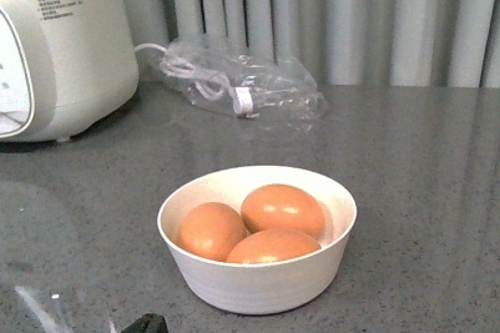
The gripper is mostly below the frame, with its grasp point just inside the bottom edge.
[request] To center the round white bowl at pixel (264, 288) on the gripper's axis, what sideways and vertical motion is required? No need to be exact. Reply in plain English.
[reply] To line the gripper up with the round white bowl at pixel (264, 288) in its own frame, it should move 4 cm left and 9 cm down.
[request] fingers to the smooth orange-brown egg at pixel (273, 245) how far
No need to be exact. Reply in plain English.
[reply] About 18 cm straight-line.
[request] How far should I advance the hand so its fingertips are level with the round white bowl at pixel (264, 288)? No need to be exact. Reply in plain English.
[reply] 14 cm more.
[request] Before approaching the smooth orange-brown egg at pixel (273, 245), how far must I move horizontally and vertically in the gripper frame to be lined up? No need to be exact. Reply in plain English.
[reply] The gripper should go 3 cm left and 8 cm down.
